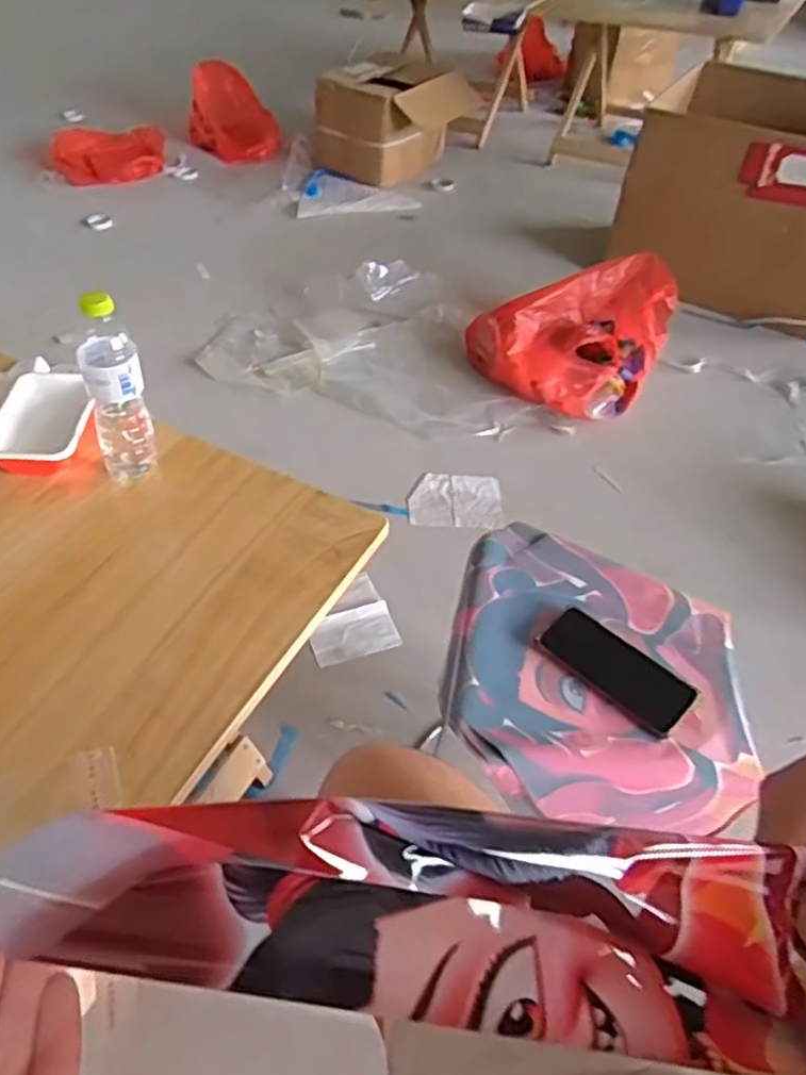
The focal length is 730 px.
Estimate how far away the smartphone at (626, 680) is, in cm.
83.7
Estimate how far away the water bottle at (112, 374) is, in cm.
85.6
